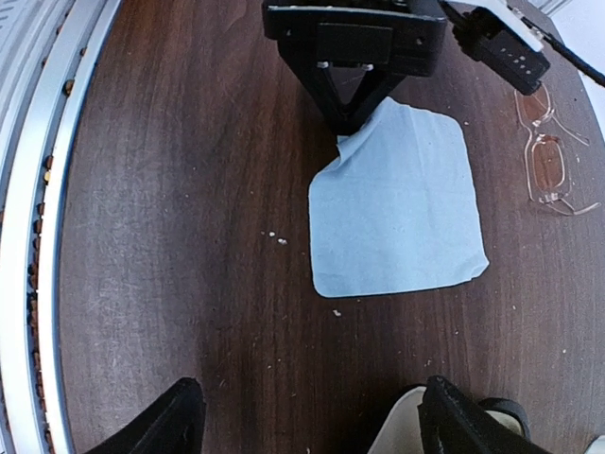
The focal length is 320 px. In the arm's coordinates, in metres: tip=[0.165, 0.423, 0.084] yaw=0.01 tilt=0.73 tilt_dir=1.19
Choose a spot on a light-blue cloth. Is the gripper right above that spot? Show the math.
Light-blue cloth: pixel (395, 227)
Spot straight below the gripper: (268, 361)
Offset right in the picture ≈ 0.081 m
Offset up in the picture ≈ 0.077 m
Picture right, in the arm's axes = (cos(yaw), sin(yaw)) = (cos(0.01), sin(0.01)) = (1.000, 0.010)
Picture up, in the arm's axes = (-sin(yaw), cos(yaw)) = (-0.010, 1.000)
Move = offset right × picture right + offset up × picture up = 0.081 × (1.000, 0.010) + 0.077 × (-0.010, 1.000) = (0.080, 0.078) m
Target = tip + move = (0.165, 0.423) + (0.080, 0.078) = (0.245, 0.501) m
Length of the move = √(0.080² + 0.078²) = 0.112 m
Lined up (within 0.02 m)? 0.112 ≥ 0.02, so no
